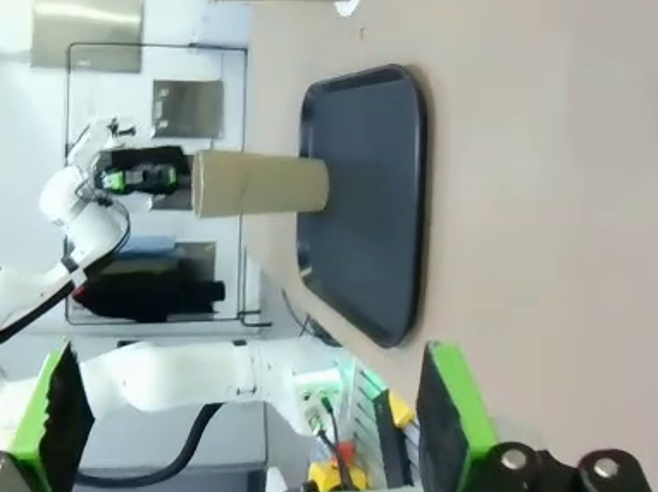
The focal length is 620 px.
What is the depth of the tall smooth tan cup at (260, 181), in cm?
72.9
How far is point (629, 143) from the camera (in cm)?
28.7
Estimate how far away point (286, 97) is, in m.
0.952
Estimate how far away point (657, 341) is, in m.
0.260
